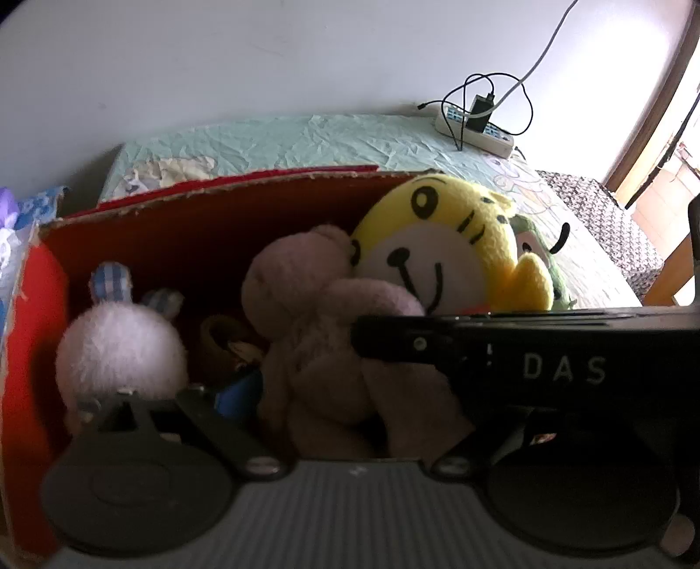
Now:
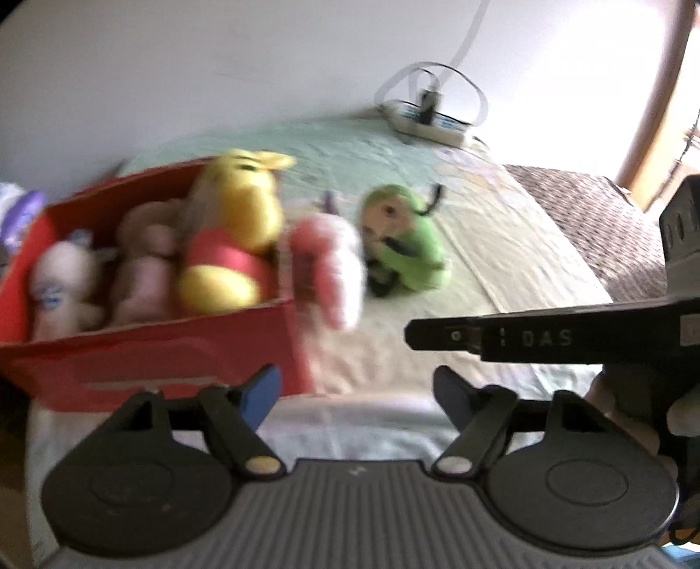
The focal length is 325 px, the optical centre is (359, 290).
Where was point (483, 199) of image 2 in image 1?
[545, 219]
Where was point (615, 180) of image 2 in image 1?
[602, 183]
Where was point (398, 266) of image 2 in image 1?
hidden
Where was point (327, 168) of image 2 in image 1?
hidden
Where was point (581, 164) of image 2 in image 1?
[577, 168]
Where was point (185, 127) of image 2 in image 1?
[200, 107]
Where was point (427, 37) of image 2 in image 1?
[476, 39]
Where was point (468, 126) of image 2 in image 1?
[513, 136]
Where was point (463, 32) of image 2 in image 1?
[507, 38]
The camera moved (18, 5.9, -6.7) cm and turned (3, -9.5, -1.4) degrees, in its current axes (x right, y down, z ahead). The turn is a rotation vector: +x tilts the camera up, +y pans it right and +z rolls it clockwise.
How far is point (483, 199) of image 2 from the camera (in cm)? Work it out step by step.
Match in image 1: (545, 219)
Lens distortion: too large to triangulate
Depth ≈ 47.2 cm
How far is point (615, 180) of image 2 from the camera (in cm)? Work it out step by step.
Match in image 1: (602, 183)
Lens distortion: too large to triangulate
Depth ≈ 95.0 cm
